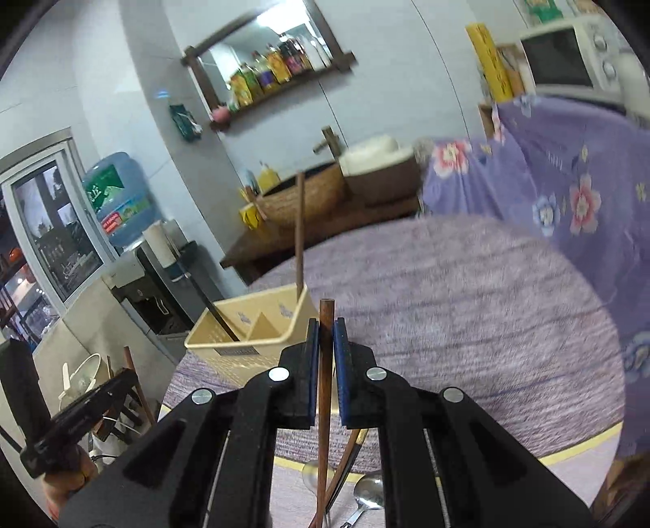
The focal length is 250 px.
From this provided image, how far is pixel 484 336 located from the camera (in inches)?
9.98

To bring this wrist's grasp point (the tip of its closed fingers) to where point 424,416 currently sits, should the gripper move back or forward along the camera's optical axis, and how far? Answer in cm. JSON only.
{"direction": "back", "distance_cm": 7.1}

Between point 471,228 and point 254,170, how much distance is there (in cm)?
107.9

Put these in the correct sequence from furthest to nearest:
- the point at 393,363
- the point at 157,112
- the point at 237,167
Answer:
the point at 237,167, the point at 157,112, the point at 393,363

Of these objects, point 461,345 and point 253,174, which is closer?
point 461,345

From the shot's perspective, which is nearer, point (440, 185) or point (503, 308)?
point (503, 308)

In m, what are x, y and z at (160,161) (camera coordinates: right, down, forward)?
(-0.680, -0.415, 0.804)

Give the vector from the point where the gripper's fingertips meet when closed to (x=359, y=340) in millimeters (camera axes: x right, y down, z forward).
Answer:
(47, 76, 216)

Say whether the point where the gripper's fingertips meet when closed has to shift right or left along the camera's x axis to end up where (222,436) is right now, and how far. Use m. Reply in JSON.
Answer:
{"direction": "left", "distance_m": 0.031}

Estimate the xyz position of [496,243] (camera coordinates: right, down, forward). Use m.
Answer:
(0.299, -0.034, 0.365)

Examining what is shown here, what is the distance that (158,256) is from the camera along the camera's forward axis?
0.791 m

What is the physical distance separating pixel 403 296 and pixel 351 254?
20.2cm

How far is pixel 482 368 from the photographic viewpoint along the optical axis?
0.223m

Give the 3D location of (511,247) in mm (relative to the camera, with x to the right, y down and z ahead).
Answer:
(316, -26, 341)

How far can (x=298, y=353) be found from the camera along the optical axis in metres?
0.090

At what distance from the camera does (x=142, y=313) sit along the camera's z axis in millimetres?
926

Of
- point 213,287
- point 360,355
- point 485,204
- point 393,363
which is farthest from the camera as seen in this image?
point 213,287

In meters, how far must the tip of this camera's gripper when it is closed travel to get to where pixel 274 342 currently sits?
0.072

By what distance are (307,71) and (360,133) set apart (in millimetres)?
376

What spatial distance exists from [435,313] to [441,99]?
1.040m

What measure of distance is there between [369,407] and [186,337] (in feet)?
3.600

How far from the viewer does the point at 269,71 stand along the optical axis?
83.9 centimetres

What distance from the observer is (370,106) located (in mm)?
949

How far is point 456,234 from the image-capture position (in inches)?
17.46

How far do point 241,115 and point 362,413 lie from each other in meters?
1.296

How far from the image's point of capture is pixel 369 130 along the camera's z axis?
1.014m

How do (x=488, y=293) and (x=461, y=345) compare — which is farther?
(x=488, y=293)
